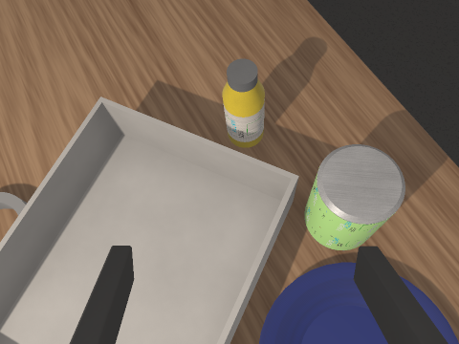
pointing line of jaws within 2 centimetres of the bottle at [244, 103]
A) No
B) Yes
A
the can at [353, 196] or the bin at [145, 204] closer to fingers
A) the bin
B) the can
B
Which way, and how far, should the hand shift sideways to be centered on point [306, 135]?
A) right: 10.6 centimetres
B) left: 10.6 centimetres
A
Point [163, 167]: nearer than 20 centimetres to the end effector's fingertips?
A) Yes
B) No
B
